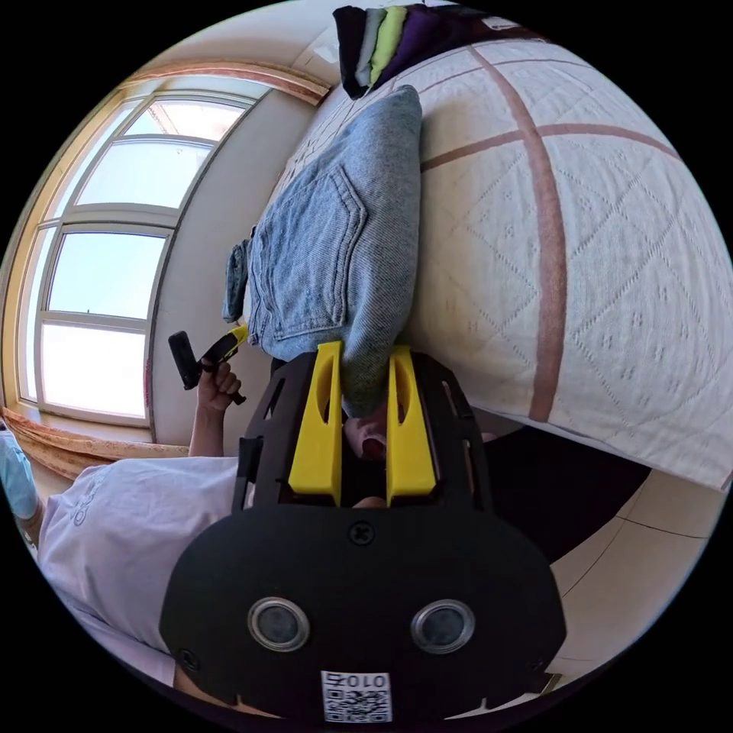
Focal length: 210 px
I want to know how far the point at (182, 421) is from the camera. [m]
approx. 1.007 meters
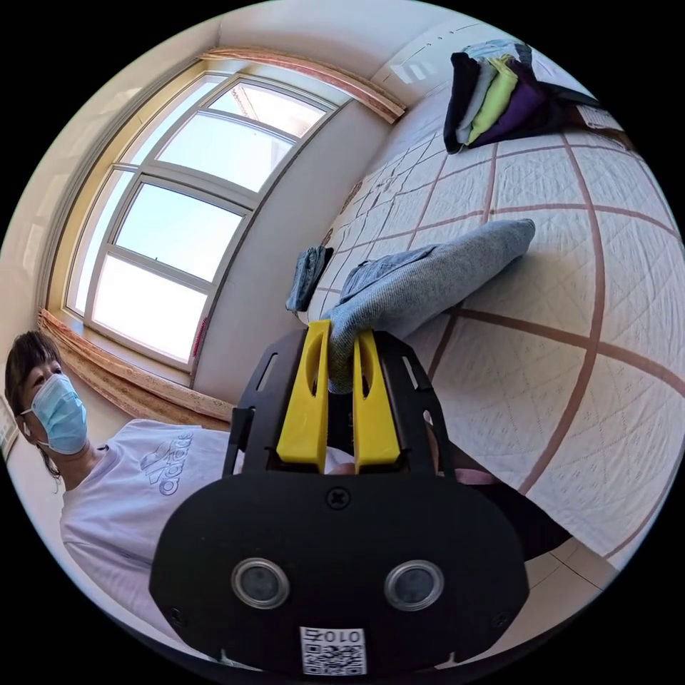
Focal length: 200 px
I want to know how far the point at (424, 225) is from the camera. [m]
approx. 0.373 meters
